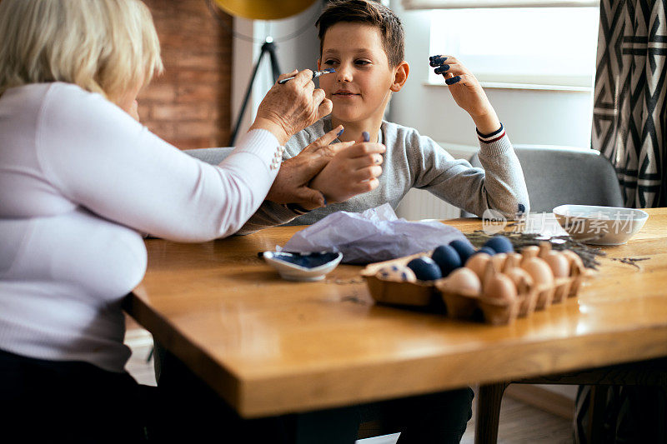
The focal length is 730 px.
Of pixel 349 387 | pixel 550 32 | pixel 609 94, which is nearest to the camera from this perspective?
pixel 349 387

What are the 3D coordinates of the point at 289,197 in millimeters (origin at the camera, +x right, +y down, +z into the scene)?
(-77, -43, 1288)

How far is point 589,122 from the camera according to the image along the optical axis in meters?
2.48

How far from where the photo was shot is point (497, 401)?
1604mm

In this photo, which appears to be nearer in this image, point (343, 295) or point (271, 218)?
point (343, 295)

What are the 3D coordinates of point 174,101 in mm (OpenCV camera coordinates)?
(-798, -607, 3678)

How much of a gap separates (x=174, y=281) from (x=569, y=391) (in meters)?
1.87

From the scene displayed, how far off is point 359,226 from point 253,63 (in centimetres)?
257

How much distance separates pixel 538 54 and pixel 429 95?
0.53m

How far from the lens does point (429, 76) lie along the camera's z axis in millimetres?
3160

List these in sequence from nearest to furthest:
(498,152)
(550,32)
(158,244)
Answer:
(158,244) → (498,152) → (550,32)

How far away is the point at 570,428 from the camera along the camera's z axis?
247 cm

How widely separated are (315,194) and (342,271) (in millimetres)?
179

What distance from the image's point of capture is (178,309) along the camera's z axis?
2.99ft

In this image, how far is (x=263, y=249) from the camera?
129 cm

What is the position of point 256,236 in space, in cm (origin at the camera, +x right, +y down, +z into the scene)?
(-15, 3, 141)

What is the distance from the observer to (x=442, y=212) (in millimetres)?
2957

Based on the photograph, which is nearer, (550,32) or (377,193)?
(377,193)

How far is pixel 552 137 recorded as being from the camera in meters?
2.59

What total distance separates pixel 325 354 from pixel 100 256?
38 cm

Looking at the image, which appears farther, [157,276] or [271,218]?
[271,218]

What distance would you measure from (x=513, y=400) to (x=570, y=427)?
26cm

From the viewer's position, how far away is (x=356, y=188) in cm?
124
